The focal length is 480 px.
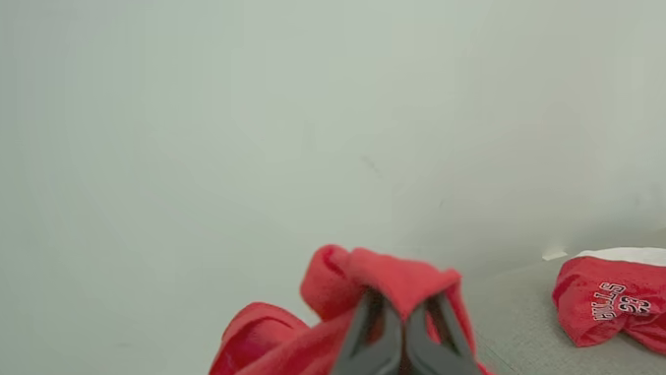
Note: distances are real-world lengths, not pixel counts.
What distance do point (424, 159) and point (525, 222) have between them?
0.365 m

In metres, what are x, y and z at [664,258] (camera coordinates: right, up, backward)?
(0.393, -0.082, -0.520)

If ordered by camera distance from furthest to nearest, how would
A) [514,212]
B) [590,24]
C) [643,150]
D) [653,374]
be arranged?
[643,150], [514,212], [590,24], [653,374]

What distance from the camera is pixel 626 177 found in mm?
1129

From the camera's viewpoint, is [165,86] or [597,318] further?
[165,86]

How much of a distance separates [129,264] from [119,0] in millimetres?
307

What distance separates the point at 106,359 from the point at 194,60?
0.419m

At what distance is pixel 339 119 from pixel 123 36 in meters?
0.280

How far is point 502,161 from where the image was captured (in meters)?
0.889

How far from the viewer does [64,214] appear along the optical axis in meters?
0.576

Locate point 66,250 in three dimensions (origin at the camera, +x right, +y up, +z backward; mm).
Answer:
(-311, -75, -593)

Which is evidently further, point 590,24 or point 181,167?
point 590,24

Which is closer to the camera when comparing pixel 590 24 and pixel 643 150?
pixel 590 24

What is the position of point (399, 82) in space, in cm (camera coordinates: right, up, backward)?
(9.9, 15.2, -71.5)

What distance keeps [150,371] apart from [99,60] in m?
0.437

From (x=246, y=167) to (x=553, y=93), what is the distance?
588mm

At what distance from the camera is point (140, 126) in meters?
0.578

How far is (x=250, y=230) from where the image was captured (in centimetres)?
69.8

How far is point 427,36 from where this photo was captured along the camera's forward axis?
70.7 centimetres

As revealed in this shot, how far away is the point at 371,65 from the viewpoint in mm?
684

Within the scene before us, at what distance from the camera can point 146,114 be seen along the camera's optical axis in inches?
22.70

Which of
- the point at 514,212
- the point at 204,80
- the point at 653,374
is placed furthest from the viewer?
the point at 514,212

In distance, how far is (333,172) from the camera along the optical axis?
72.7cm
